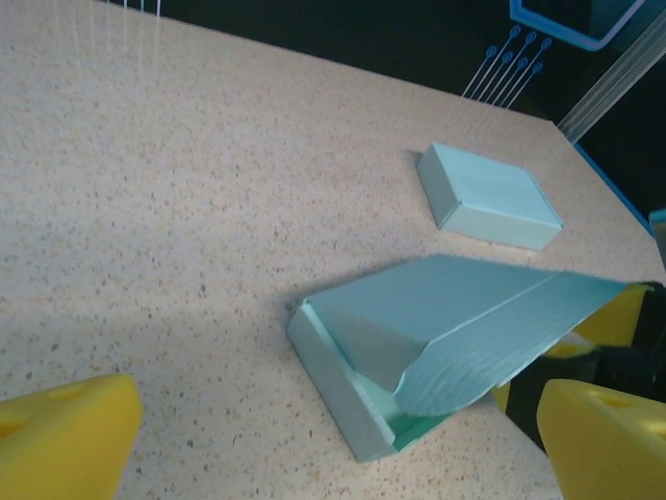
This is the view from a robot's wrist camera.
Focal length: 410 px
> How much distance separates the camera from the pale teal paper box at 484,198? Use a full sentence.
From where the picture was taken, the pale teal paper box at 484,198 is about 442 mm away.
> How long is the pale teal paper box at 484,198 physically? Use a full sentence.
Judging from the image, the pale teal paper box at 484,198 is about 172 mm long.
